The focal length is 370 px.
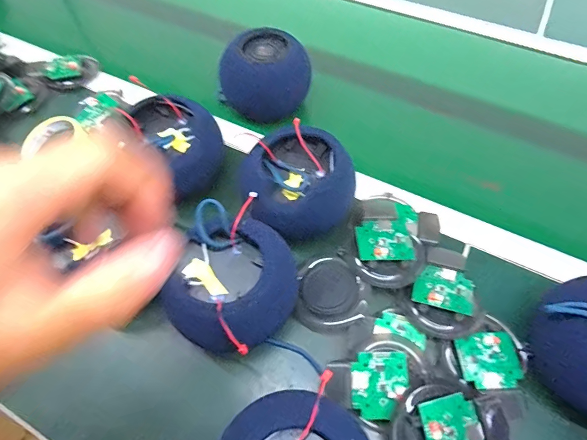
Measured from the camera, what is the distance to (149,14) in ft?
2.614

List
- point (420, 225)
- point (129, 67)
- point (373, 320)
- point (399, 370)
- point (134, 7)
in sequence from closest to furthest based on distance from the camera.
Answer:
1. point (399, 370)
2. point (373, 320)
3. point (420, 225)
4. point (134, 7)
5. point (129, 67)

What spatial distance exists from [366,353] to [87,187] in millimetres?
304

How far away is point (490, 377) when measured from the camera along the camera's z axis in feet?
1.197

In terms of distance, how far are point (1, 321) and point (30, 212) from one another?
41mm

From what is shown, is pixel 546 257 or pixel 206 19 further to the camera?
pixel 206 19

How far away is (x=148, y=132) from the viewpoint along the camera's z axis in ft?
1.510

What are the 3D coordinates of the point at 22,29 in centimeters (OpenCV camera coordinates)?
(-66.6, -46.8, 88.8)

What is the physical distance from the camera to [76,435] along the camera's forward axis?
1.189 ft

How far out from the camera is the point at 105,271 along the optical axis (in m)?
0.146

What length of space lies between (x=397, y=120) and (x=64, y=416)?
0.563 metres

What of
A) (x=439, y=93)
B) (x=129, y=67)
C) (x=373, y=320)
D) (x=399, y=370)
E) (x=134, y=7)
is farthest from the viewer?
(x=129, y=67)

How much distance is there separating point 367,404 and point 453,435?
0.255 ft

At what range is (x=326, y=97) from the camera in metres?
0.563

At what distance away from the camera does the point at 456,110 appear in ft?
1.820

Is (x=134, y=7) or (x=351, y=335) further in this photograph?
(x=134, y=7)

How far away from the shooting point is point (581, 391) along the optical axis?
1.168 ft

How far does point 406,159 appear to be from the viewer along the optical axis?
58.1 cm

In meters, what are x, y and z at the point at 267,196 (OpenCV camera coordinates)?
(-0.029, -0.026, 0.405)

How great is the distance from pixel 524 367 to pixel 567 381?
0.036 meters

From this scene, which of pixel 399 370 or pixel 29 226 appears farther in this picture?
pixel 399 370

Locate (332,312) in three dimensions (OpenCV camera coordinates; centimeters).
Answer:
(4.2, 9.9, 39.4)

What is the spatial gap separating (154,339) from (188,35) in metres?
0.708
